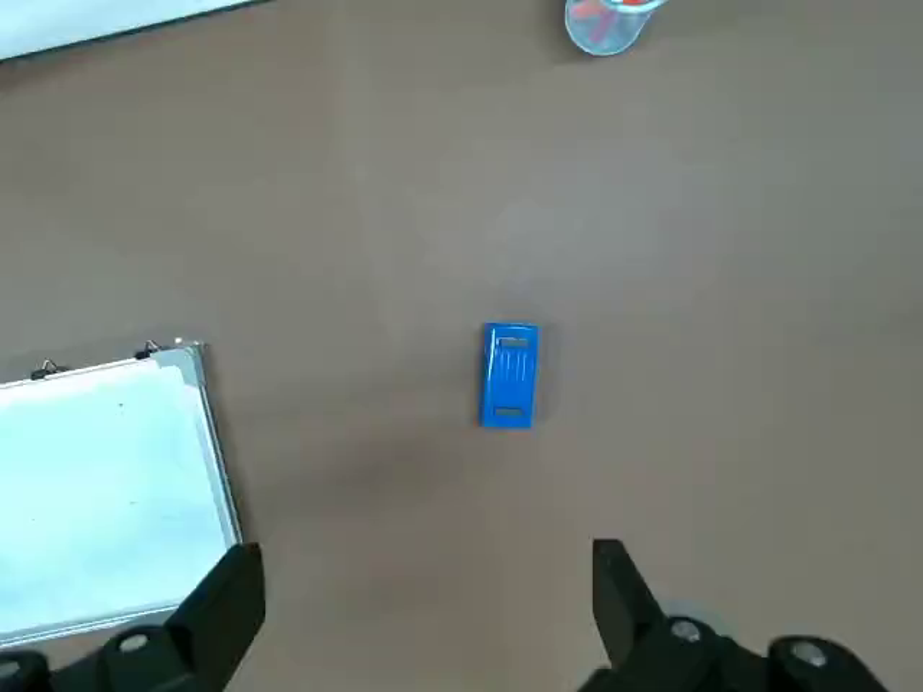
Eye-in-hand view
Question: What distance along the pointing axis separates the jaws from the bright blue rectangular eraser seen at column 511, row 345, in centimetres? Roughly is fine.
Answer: 41 centimetres along the approach axis.

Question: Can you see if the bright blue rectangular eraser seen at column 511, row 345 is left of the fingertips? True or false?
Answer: False

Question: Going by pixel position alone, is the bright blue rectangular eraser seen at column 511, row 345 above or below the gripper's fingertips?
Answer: The bright blue rectangular eraser seen at column 511, row 345 appears above the gripper's fingertips in the picture.

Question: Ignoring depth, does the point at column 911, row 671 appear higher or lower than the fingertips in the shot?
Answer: The point at column 911, row 671 is lower in the shot.

